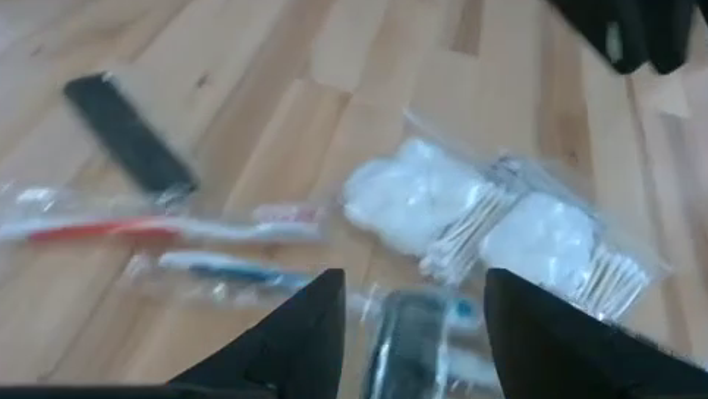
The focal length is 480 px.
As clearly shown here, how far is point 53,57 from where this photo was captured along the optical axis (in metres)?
0.341

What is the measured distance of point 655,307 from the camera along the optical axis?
25.9 centimetres

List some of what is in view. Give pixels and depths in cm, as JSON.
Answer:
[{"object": "dark comb", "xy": [406, 374], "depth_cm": 21.0}]

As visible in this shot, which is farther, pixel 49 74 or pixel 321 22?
pixel 321 22

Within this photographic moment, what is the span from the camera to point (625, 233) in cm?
29.1

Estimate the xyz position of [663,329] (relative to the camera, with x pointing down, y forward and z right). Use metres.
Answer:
(0.072, 0.250, 0.171)

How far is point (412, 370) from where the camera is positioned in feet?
0.695

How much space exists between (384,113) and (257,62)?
0.106 metres

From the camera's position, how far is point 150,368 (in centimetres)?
21.4

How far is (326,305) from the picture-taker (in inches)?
3.24

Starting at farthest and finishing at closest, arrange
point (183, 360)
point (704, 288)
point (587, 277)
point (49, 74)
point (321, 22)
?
point (321, 22) → point (49, 74) → point (704, 288) → point (587, 277) → point (183, 360)

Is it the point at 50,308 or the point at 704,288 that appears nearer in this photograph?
the point at 50,308

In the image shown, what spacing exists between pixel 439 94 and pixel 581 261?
169mm

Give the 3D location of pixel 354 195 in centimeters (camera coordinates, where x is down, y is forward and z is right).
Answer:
(-0.2, 27.0, 0.0)

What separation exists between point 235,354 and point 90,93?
1.029ft

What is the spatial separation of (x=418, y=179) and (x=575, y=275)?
0.327ft

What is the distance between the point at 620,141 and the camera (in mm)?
350

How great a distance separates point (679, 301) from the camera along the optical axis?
0.861 feet
